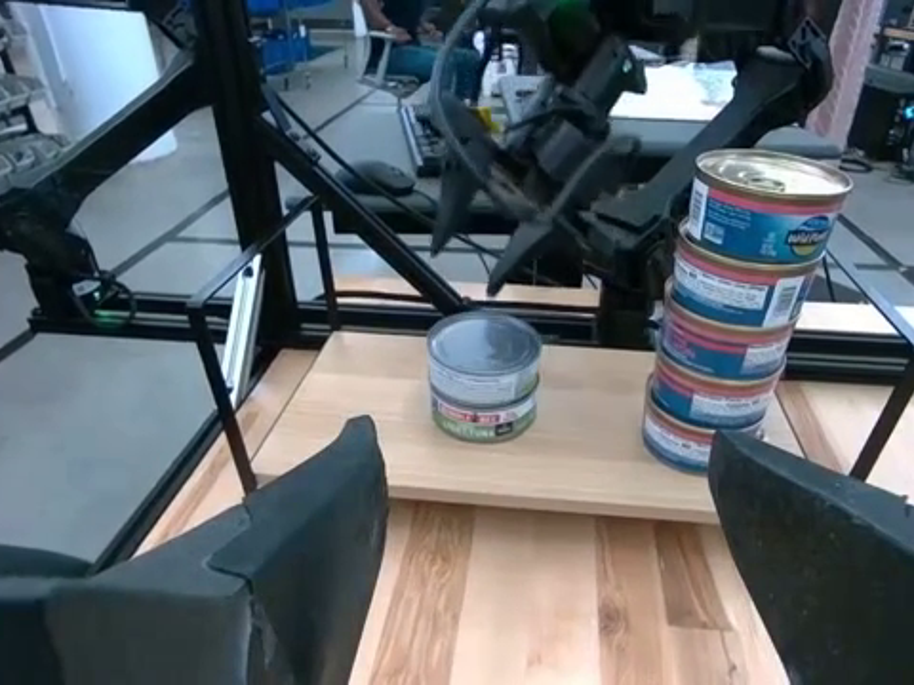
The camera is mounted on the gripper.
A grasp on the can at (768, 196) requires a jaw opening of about 79 mm.
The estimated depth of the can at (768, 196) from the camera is 329 mm.
